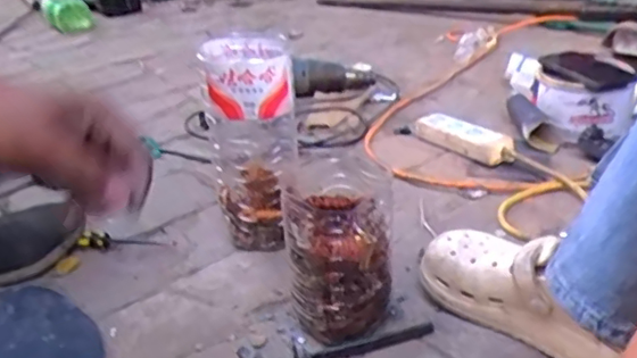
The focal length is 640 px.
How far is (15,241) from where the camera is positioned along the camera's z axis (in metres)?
0.781

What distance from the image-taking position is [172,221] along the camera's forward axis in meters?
0.846

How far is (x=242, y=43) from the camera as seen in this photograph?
2.438 feet

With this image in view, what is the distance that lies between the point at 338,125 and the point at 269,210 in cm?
35.9

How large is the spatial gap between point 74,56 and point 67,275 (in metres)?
1.207

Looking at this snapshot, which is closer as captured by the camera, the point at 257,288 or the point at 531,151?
the point at 257,288

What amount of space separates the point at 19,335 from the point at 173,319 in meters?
0.140

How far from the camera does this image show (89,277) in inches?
29.77

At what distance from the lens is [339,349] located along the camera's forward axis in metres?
0.608

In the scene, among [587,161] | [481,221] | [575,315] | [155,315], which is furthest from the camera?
[587,161]

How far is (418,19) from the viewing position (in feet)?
5.535

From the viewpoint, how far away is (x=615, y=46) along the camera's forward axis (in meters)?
1.195

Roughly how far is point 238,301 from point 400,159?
0.365m

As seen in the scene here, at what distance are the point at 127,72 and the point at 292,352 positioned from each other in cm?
98.9

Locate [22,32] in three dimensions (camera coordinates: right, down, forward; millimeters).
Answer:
(-801, -397, 1818)

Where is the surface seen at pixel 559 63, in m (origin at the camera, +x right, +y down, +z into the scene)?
(0.379, -0.183, 0.993)

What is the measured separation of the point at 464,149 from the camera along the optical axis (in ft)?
3.084

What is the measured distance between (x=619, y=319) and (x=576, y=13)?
1.363m

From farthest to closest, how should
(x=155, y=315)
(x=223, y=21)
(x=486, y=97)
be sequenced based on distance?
(x=223, y=21)
(x=486, y=97)
(x=155, y=315)

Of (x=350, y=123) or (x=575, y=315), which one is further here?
(x=350, y=123)

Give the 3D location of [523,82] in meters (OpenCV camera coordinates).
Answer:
(0.370, -0.175, 1.139)

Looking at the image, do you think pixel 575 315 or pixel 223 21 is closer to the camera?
pixel 575 315

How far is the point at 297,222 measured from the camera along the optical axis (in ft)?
1.904
